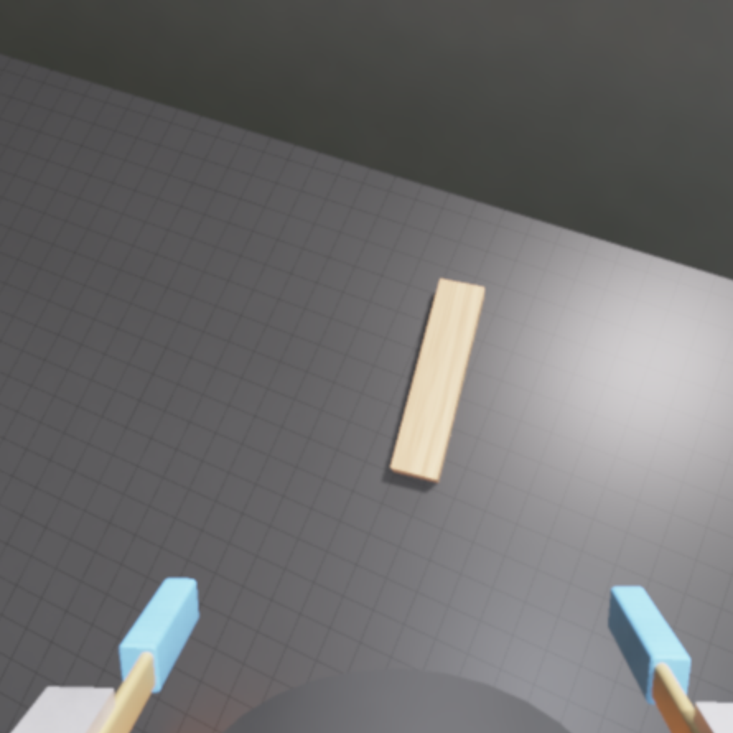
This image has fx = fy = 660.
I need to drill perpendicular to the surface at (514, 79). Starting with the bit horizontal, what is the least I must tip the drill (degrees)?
0
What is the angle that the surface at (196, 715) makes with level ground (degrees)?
0
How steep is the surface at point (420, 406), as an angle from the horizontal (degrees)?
0
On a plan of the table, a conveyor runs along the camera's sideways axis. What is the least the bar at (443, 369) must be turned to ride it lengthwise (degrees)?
75
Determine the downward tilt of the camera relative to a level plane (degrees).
71
